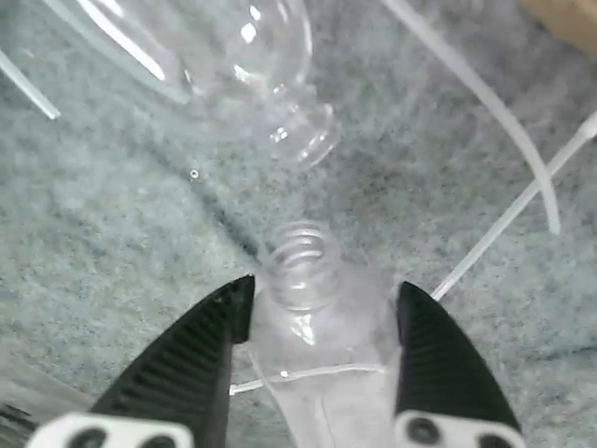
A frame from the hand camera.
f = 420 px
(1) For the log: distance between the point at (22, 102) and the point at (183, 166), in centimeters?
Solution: 5.0
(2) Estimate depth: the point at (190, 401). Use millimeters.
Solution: 86
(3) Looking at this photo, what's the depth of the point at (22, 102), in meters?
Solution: 0.126
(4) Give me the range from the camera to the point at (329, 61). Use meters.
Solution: 0.118
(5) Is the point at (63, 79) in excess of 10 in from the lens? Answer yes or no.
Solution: no
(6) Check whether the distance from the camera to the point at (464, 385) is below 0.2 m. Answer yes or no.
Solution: yes
